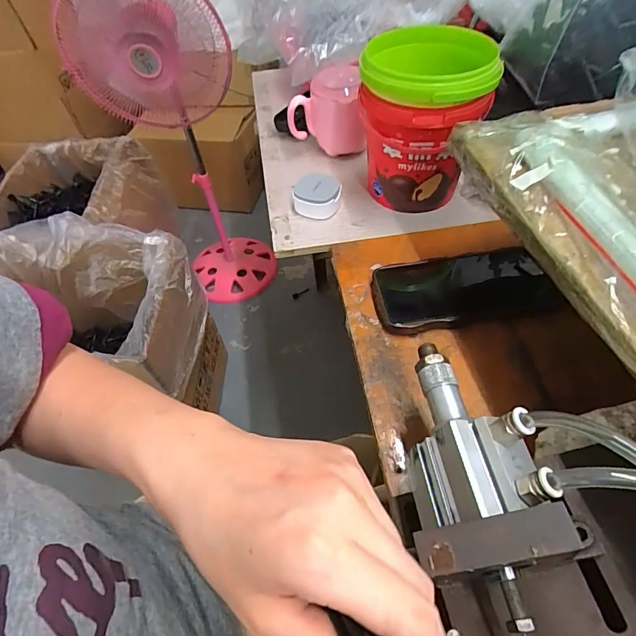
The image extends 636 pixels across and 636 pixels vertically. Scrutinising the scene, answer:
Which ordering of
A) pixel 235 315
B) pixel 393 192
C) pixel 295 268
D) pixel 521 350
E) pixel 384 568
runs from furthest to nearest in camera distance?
pixel 295 268 → pixel 235 315 → pixel 393 192 → pixel 521 350 → pixel 384 568

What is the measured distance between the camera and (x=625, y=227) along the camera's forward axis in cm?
23.6

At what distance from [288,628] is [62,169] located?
1.439m

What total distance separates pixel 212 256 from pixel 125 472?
1.326 metres

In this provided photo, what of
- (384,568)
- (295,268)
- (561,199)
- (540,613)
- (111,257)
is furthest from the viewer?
(295,268)

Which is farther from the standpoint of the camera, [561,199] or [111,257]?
[111,257]

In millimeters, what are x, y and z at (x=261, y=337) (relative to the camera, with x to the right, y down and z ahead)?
(-182, 64, 1332)

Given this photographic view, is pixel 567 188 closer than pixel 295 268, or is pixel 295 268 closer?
pixel 567 188

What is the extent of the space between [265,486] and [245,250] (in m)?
1.365

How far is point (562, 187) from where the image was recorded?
10.60 inches

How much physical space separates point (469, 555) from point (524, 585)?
0.070m

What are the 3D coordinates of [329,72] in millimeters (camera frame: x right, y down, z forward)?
(14, -307, 518)

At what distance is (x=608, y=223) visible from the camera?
0.242 meters

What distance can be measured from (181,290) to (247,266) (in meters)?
0.585

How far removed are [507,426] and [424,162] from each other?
30.9 centimetres

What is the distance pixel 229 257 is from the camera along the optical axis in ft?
4.708

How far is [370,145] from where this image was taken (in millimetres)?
460

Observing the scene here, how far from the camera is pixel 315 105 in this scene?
52.4 cm

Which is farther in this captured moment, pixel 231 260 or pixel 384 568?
pixel 231 260

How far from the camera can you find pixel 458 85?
366 mm

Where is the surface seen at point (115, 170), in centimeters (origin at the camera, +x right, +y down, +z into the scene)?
(-52.9, -38.6, 108.0)

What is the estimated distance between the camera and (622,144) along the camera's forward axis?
12.00 inches

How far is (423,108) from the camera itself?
38.5 centimetres
